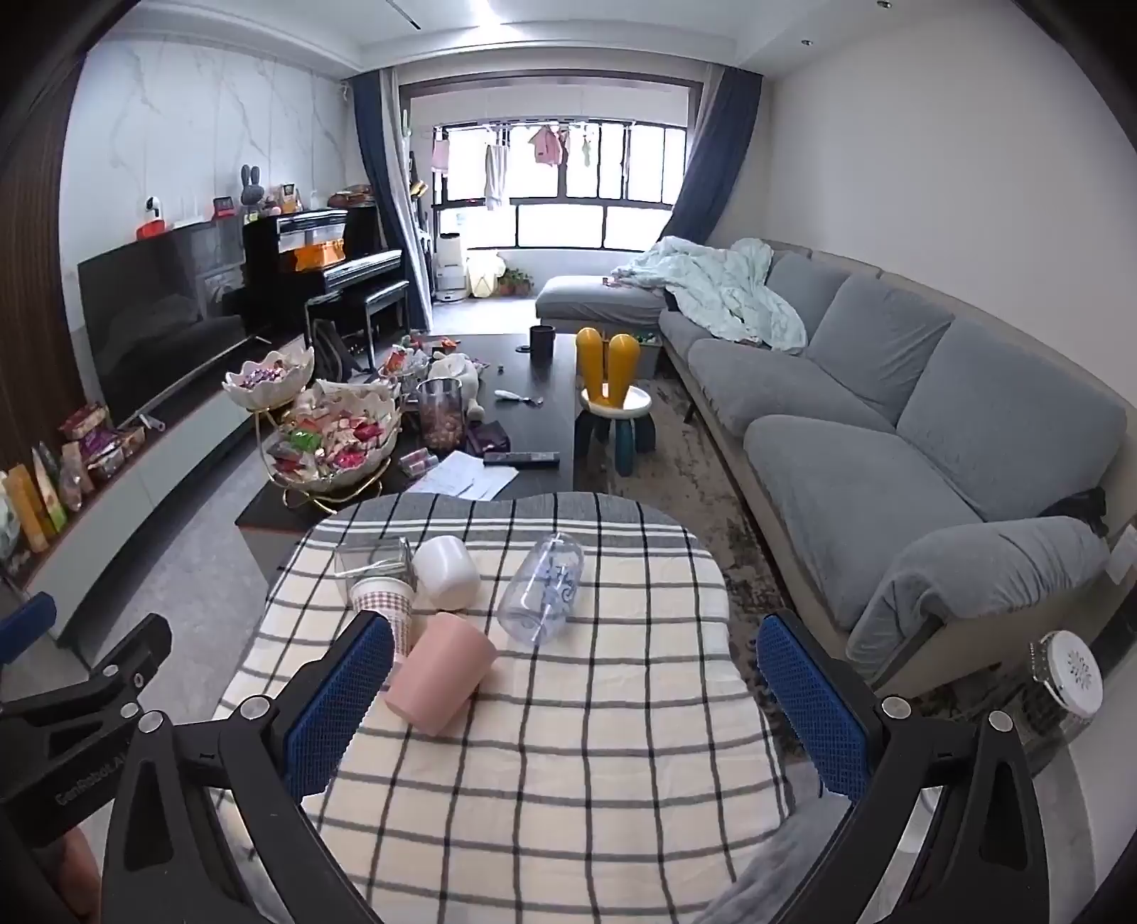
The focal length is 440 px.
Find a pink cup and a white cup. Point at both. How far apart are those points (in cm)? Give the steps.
Pink cup: pixel (448, 662), depth ≈ 35.9 cm
White cup: pixel (448, 576), depth ≈ 45.3 cm
Gap across the image ≈ 6.6 cm
Depth gap = 45.3 - 35.9 = 9.4 cm
Distance = √(gap across the image² + depth gap²) = √(6.6² + 9.4²) = 11.5 cm
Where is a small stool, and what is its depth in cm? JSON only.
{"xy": [641, 434], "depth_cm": 167.5}
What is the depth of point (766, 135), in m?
2.306
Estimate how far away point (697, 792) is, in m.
0.312
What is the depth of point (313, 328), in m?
2.054
